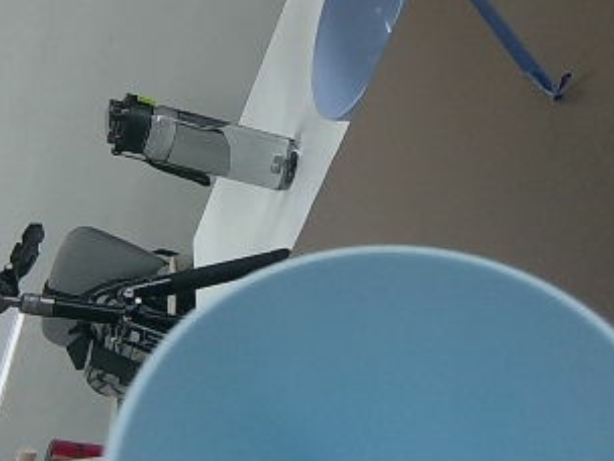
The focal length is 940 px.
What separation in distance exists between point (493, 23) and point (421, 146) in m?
0.095

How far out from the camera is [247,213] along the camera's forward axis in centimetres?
130.2

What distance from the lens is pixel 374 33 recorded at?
0.828 meters

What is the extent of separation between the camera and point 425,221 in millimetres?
562

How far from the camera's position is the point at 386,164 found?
0.635 m

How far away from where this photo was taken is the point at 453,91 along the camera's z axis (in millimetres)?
561

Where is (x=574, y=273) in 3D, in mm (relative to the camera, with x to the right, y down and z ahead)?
(118, 19, 416)

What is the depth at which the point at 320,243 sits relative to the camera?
72.6cm

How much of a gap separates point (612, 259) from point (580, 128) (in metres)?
0.071

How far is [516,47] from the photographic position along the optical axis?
1.641 ft

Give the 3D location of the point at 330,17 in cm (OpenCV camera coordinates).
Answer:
(2.1, -19.6, 85.0)

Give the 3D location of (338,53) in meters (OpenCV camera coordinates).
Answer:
(0.028, -0.160, 0.838)

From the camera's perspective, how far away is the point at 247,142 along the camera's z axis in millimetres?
1125

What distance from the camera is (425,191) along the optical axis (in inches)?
22.45
